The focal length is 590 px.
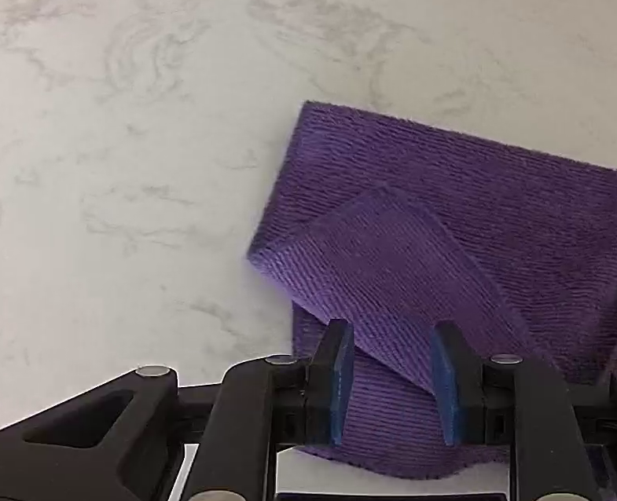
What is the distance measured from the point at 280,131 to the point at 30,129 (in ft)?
0.361

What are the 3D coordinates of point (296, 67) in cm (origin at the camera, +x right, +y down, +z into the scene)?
(-0.6, -8.1, 25.5)

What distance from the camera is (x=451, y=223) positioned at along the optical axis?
227 mm

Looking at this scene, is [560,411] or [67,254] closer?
[560,411]

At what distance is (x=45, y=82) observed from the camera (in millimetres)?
240

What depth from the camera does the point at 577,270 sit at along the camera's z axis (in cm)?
22.4

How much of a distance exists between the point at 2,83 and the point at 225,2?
115 millimetres

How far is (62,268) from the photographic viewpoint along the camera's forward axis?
0.210 m

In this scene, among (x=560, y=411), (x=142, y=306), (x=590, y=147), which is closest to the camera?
(x=560, y=411)

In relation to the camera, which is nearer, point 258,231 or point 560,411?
point 560,411

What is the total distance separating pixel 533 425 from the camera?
79mm

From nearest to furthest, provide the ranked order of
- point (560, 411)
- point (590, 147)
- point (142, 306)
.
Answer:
1. point (560, 411)
2. point (142, 306)
3. point (590, 147)

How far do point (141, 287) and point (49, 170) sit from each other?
0.065 metres

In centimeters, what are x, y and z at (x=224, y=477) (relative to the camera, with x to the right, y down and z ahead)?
(-1.1, 2.9, 7.1)

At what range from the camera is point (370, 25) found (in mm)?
270

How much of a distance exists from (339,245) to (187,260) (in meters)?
0.057

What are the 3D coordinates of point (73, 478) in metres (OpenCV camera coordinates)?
(-0.031, 0.030, 0.068)

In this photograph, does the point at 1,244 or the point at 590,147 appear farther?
the point at 590,147

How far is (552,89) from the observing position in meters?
0.267

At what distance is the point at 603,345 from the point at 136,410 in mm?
190

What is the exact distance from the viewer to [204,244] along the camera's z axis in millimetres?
219

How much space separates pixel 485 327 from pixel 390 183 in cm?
6.9

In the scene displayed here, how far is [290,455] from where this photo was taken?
194 millimetres
